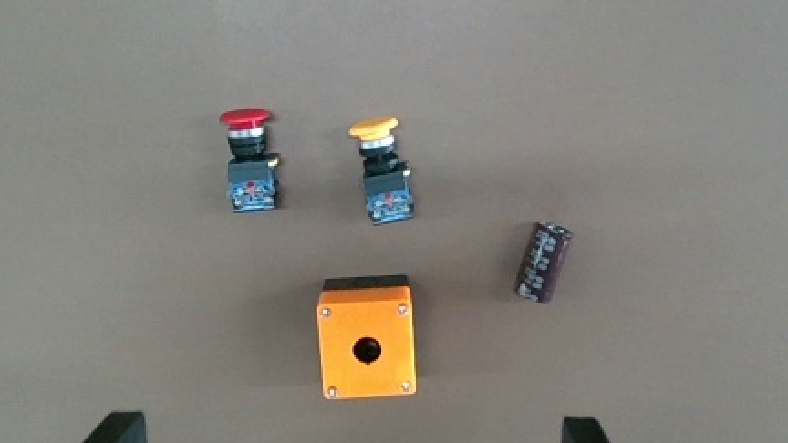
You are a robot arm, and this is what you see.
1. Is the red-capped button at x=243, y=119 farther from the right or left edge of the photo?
right
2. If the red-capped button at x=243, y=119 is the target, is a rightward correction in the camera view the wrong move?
yes
